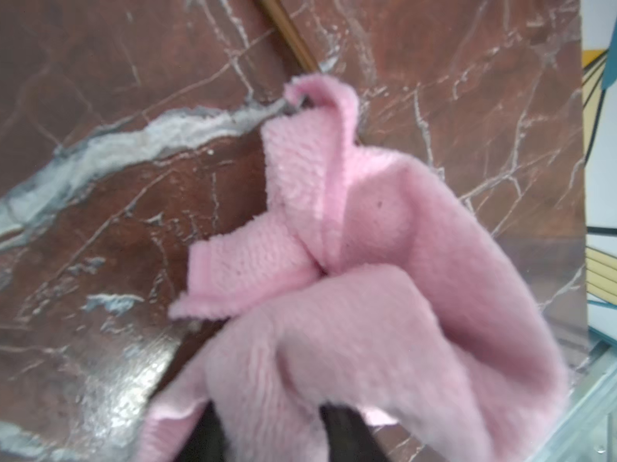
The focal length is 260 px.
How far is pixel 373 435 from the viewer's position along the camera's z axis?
66mm

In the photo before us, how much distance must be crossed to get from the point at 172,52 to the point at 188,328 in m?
0.083

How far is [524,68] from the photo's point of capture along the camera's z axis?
12.9cm

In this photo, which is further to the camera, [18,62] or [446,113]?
[446,113]

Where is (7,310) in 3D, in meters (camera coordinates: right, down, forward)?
(-0.086, 0.022, 0.065)

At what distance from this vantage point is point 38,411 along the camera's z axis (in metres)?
0.076

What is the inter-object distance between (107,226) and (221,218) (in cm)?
3.4

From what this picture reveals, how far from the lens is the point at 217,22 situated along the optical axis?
0.070 metres

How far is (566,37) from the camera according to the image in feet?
0.446

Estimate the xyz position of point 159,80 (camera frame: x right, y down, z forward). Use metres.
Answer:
(-0.042, -0.039, 0.067)

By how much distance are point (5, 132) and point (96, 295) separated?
0.047 metres

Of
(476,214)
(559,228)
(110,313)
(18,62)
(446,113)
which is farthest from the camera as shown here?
(559,228)

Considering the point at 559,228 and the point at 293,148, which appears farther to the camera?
the point at 559,228

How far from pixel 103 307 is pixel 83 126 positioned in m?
0.051

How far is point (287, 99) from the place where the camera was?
8.5cm

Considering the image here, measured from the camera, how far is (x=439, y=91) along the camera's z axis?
11.2 centimetres

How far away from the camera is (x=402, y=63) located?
0.328ft

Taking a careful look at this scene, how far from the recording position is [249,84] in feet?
0.256

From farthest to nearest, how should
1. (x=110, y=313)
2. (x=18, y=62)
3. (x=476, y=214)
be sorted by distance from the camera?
(x=476, y=214) > (x=110, y=313) > (x=18, y=62)

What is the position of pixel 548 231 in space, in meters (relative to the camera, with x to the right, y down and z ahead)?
(0.148, 0.000, 0.181)

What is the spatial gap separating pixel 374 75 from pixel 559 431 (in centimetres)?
39.7

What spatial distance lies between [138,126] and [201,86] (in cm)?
2.1

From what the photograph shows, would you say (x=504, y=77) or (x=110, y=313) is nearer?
(x=110, y=313)
